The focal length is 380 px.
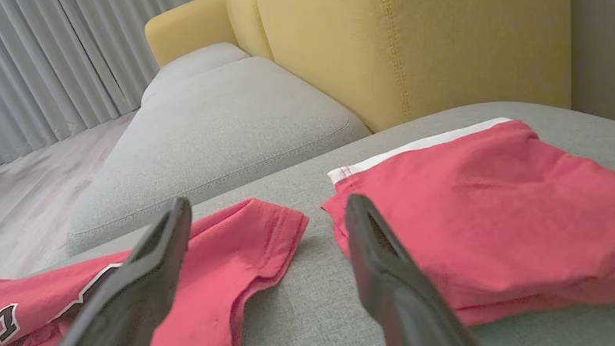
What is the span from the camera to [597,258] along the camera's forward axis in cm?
18.1

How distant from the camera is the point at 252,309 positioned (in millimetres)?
253

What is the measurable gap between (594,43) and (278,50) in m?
0.940

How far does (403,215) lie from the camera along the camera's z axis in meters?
0.245

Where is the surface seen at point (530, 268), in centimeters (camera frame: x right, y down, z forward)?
(10.2, 4.4, 18.6)

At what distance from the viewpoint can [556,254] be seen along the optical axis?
0.191m

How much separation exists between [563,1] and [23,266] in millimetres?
1669

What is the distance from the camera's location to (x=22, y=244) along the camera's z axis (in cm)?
144.8

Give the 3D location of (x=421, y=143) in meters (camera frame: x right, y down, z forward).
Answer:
(0.089, -0.023, 0.315)

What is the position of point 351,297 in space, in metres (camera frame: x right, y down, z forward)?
(0.027, 0.078, 0.242)

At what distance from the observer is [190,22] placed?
2.542 meters

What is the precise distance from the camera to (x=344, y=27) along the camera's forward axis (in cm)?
66.2

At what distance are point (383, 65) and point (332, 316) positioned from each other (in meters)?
0.456

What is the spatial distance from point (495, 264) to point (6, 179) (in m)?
3.296

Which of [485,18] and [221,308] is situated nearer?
[221,308]

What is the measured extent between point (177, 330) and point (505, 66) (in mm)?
580

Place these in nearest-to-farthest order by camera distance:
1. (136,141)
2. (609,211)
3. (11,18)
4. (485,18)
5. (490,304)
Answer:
(490,304)
(609,211)
(485,18)
(136,141)
(11,18)

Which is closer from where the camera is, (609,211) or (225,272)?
(609,211)

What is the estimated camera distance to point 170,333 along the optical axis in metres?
0.230

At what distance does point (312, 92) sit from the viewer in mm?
812

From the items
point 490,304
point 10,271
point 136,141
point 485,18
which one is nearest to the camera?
point 490,304

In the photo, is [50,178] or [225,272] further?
[50,178]

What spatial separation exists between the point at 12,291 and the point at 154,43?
2658mm
